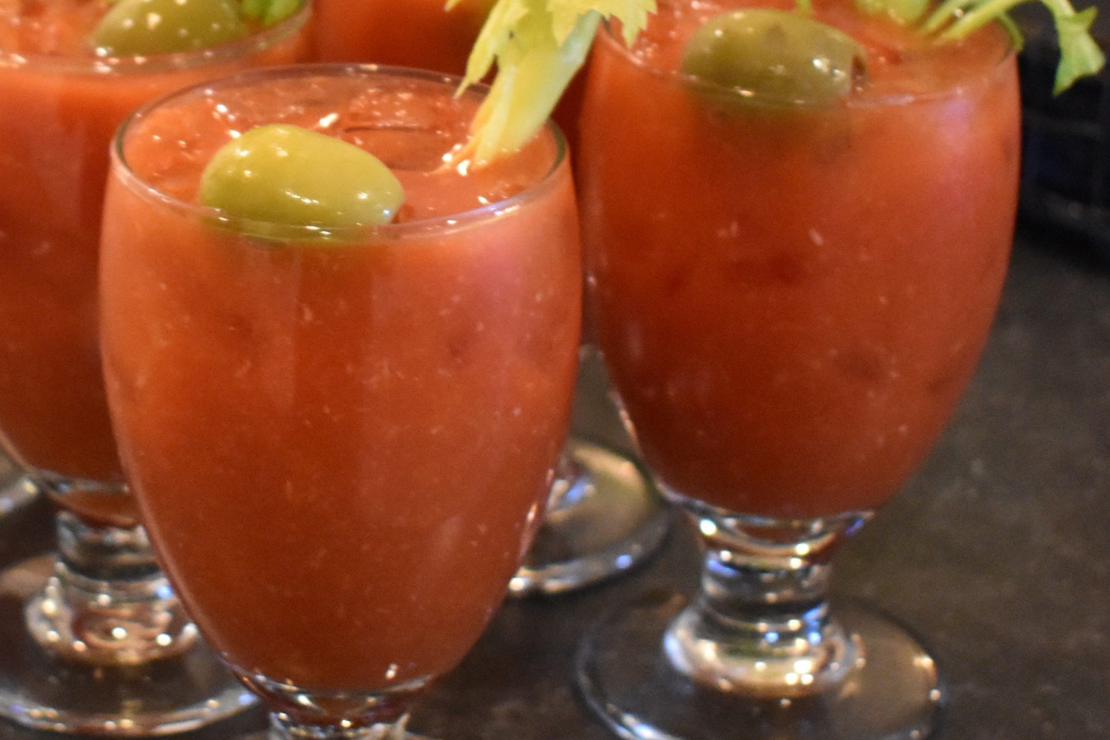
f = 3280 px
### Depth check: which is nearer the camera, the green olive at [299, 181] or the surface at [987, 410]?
The green olive at [299, 181] is nearer the lens.

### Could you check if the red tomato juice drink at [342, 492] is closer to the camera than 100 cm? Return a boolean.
true

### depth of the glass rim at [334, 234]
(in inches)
Close to 20.2 in.

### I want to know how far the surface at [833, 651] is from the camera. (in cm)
The camera is 63.5 cm from the surface at [833, 651].

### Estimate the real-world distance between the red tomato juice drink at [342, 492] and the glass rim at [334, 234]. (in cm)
Around 4.5 cm, point to point.

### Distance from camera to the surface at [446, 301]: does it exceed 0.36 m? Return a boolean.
true

